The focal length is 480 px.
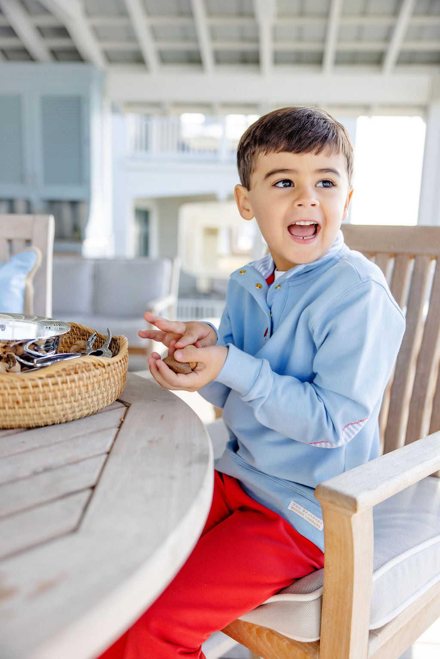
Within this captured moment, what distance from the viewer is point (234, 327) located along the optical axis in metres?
1.01

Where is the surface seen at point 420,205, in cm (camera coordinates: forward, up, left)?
(466, 121, -195)

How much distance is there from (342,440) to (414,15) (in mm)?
4820

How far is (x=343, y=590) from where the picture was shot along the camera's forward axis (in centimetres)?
60

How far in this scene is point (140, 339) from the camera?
313 cm

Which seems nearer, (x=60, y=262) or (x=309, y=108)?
(x=309, y=108)

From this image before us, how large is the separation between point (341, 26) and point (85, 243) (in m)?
3.25

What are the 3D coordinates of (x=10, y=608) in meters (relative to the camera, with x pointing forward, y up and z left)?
(0.31, -0.18, 0.14)

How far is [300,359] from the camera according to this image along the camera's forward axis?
0.83 meters

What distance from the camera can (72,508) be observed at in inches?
16.8

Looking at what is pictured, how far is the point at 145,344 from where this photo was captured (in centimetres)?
313

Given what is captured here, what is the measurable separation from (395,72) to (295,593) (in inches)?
206

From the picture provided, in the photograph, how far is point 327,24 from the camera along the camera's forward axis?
4328mm

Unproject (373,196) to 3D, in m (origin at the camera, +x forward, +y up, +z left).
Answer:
(6.84, 1.91, -2.19)

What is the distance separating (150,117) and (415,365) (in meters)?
7.52

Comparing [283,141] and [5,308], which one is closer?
[283,141]

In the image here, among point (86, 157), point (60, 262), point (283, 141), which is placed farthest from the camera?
point (86, 157)

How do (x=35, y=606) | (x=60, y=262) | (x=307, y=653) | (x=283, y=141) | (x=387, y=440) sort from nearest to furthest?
(x=35, y=606) → (x=307, y=653) → (x=283, y=141) → (x=387, y=440) → (x=60, y=262)

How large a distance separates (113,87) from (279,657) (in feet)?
18.2

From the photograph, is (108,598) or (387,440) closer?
(108,598)

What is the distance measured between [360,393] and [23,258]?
3.75 ft

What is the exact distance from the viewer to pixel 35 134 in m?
4.99

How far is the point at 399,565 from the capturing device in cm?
73
